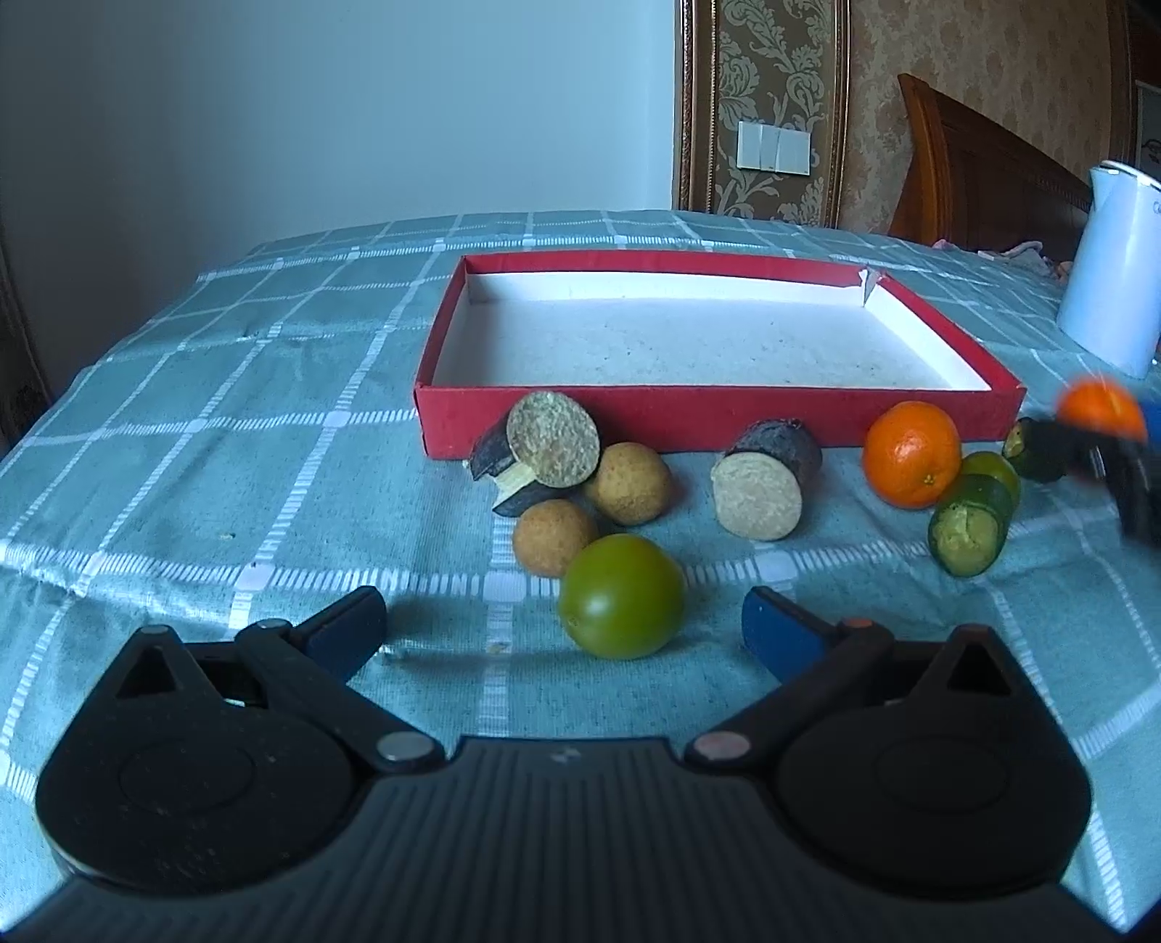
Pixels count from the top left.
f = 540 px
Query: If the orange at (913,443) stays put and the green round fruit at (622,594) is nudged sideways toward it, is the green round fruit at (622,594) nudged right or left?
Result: Right.
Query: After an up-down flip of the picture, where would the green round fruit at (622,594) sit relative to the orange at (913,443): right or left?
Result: Left.
